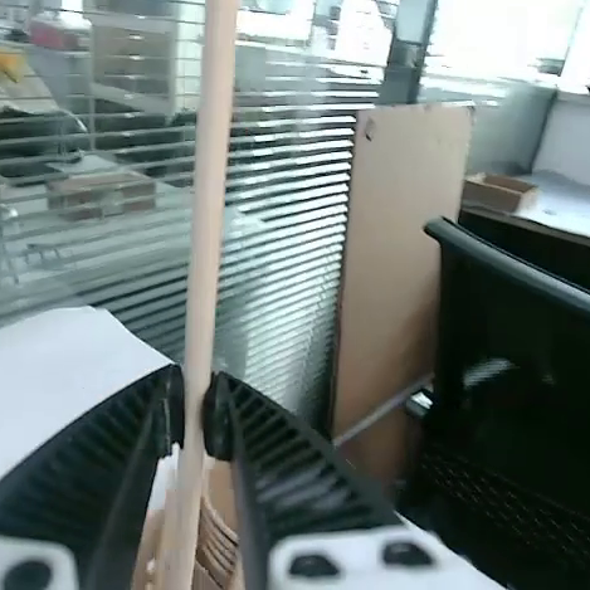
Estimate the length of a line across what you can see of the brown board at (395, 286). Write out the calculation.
Actual size: about 65.9 cm
Endpoints: (384, 400), (415, 106)
Size in pixels = sqrt((415 - 384)^2 + (400 - 106)^2) = 296 px
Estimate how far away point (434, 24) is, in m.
1.154
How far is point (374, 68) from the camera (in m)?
1.074
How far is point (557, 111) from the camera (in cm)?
170.5
